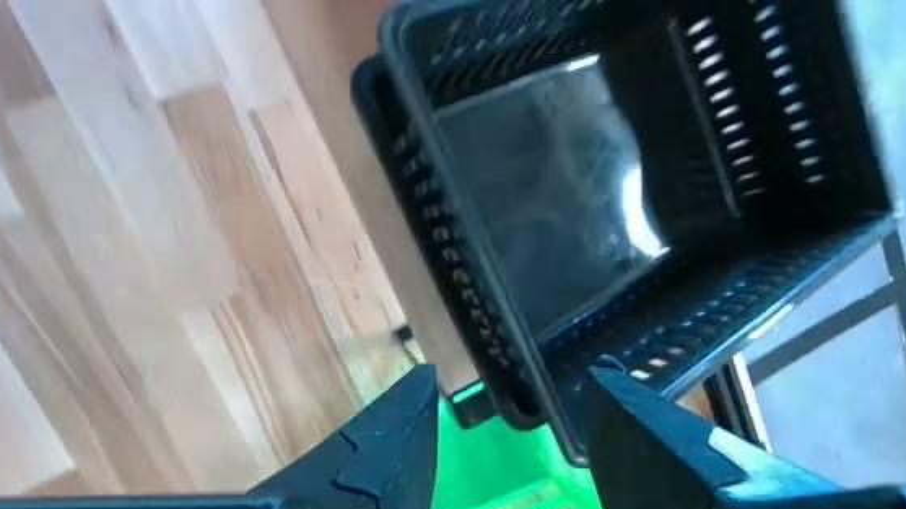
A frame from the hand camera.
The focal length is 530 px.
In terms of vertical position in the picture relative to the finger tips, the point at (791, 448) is further down.
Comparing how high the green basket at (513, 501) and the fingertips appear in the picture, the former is lower.
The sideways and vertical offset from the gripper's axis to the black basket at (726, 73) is 94 mm right and 65 mm up.
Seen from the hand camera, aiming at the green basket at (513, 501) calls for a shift down.
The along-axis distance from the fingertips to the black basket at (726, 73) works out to 131 mm.
